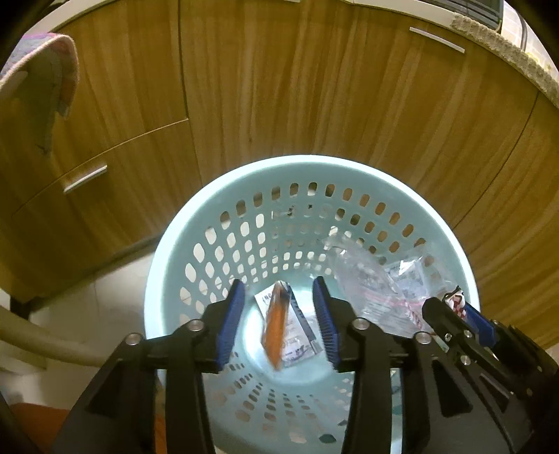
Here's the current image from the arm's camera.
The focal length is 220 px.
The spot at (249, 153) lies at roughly 606 mm from the camera.
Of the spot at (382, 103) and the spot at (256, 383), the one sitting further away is the spot at (382, 103).
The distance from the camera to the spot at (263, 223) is 241 mm.
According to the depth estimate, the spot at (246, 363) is 245 mm from the camera.
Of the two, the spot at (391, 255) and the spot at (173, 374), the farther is the spot at (391, 255).
